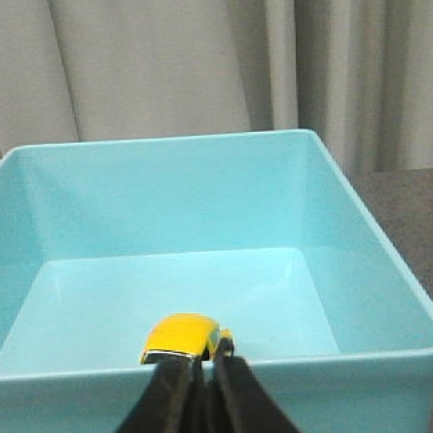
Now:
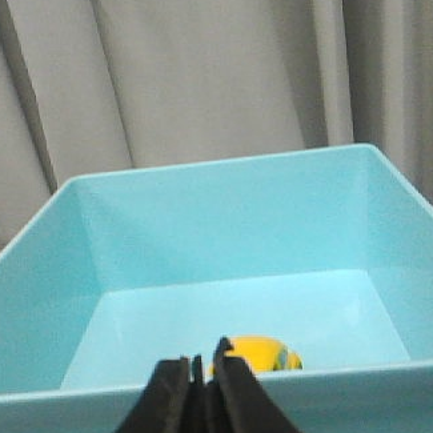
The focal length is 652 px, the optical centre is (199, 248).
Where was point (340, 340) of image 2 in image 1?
[271, 317]
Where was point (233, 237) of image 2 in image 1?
[175, 213]
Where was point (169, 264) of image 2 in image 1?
[112, 236]
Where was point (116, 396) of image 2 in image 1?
[52, 378]
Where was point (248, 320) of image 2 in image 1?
[186, 295]
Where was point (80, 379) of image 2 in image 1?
[19, 350]
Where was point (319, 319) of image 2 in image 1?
[253, 296]
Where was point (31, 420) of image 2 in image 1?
out of view
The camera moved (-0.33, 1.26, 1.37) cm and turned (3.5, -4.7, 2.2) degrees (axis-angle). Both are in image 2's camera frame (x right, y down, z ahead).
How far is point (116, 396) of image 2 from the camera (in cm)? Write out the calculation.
In image 1: (52, 378)
Lens distortion: small
Corrected for the turn = (52, 378) rotated by (-3.5, 4.7, -2.2) degrees = (111, 422)
Parallax in y = 422 - 396 = 26 px
Pixels from centre = 422 - 248 = 174 px
Depth = (focal length * move down - pixels from centre * move ahead) / parallax = (652 * 1.26 - 174 * 1.37) / 26 = (821.52 - 238.38) / 26 = 583.14 / 26 = 22.4 cm
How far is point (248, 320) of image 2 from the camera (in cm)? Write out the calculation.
In image 1: (186, 295)
Lens distortion: small
Corrected for the turn = (186, 295) rotated by (-3.5, 4.7, -2.2) degrees = (242, 335)
Parallax in y = 335 - 320 = 15 px
Pixels from centre = 335 - 248 = 87 px
Depth = (focal length * move down - pixels from centre * move ahead) / parallax = (652 * 1.26 - 87 * 1.37) / 15 = (821.52 - 119.19) / 15 = 702.33 / 15 = 46.8 cm
